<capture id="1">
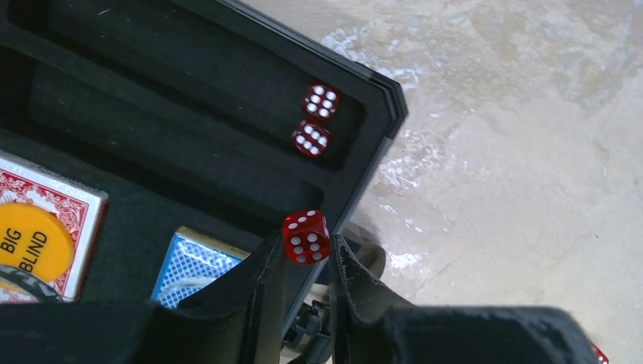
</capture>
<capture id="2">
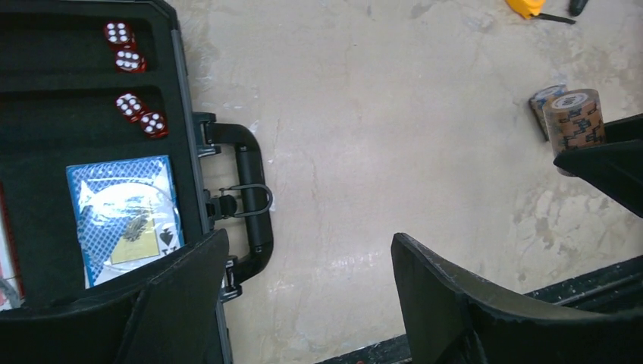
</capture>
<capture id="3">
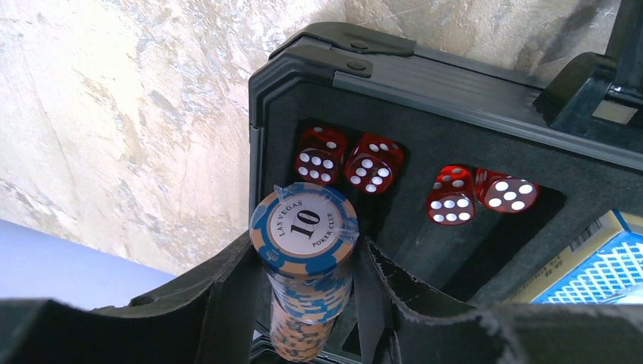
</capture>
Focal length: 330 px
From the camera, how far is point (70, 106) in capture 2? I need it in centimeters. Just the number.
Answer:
24.7
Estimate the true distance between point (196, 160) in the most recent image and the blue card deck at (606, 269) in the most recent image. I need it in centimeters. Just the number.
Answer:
20.8
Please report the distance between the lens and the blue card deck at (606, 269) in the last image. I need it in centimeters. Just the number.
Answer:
10.6
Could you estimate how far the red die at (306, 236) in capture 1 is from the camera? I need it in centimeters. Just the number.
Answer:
13.3
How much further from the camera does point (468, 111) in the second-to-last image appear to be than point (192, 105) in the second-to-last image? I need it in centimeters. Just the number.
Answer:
9.8
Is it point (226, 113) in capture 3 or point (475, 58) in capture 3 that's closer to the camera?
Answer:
point (475, 58) in capture 3
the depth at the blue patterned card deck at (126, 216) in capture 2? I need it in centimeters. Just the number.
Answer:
23.1
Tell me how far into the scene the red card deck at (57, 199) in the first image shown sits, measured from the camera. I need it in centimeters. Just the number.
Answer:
17.1
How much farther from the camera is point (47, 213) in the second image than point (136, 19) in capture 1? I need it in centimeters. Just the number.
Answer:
5.5
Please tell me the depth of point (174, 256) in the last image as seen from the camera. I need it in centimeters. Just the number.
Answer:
30.1
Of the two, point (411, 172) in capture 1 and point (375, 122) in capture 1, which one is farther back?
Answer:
point (411, 172) in capture 1
